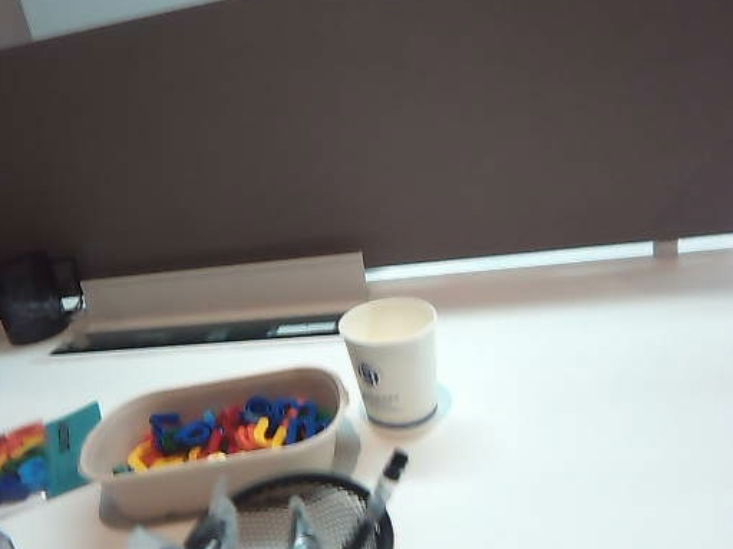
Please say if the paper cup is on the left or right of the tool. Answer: right
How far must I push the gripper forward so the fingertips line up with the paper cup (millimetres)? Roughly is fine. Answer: 290 millimetres
